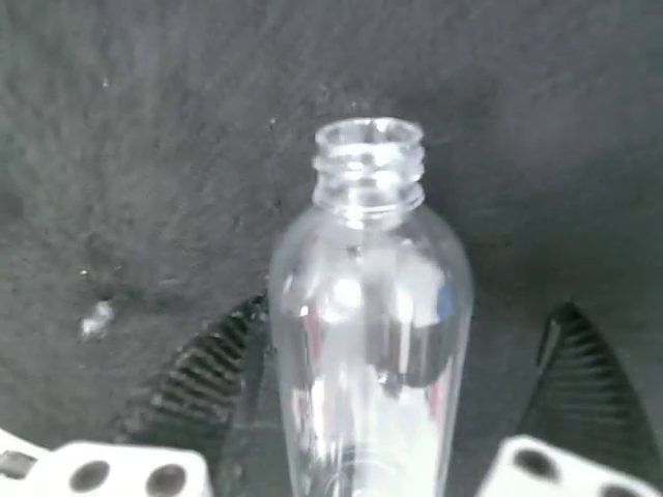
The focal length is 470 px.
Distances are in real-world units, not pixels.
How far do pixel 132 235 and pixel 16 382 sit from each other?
0.239ft

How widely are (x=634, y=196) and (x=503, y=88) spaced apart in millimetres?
40

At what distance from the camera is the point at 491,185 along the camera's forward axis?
0.354ft

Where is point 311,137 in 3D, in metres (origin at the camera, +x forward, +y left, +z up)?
(0.105, 0.003, 0.024)

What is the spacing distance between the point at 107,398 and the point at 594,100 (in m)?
0.156

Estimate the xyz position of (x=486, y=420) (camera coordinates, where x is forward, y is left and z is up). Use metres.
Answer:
(0.143, -0.049, -0.054)

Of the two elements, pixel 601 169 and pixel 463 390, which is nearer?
pixel 601 169

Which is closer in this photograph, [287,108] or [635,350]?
[287,108]

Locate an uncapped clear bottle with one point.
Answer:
[368, 343]

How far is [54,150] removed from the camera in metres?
0.111

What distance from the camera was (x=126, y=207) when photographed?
4.60 inches

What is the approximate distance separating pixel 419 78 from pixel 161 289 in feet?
0.279

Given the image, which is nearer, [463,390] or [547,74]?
[547,74]

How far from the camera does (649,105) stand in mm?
97

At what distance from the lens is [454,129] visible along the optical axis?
102 millimetres

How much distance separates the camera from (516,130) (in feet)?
0.334

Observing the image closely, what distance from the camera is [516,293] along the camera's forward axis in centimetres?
12.1

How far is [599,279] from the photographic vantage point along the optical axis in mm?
117
